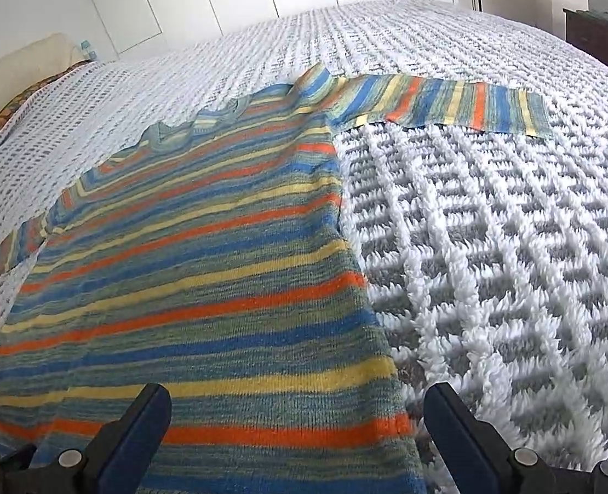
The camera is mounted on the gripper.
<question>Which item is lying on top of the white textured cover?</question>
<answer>A striped long-sleeved sweater is lying on the white textured cover.</answer>
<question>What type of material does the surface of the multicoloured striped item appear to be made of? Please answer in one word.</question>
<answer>Fabric</answer>
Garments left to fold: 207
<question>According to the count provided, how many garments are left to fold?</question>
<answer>There are 207 garments left to fold.</answer>
<question>Is point (428, 132) set back farther from the camera than the bedspread at (565, 268)?</question>
<answer>Yes.</answer>
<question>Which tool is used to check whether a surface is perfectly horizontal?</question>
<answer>A spirit level</answer>
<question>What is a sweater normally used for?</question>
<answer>A sweater is normally worn on the upper body to keep a person warm.</answer>
